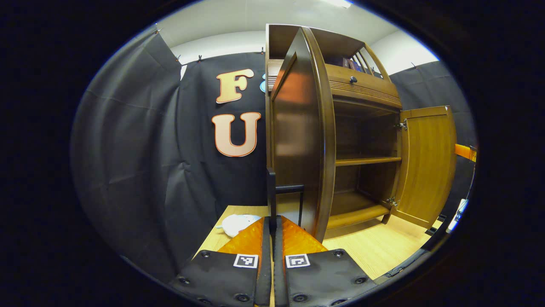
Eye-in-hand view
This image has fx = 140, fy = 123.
| distance from camera to the point at (242, 213) (mm) | 772 |
| lens-to-point at (364, 70) distance (mm) | 514 |
| distance from camera to the point at (241, 209) (mm) | 835 |
| farther of the point at (343, 152) and the point at (230, 188) | point at (230, 188) |
| distance camera to the point at (192, 131) (mm) | 855 |
| the point at (253, 55) camera depth (mm) | 866 |
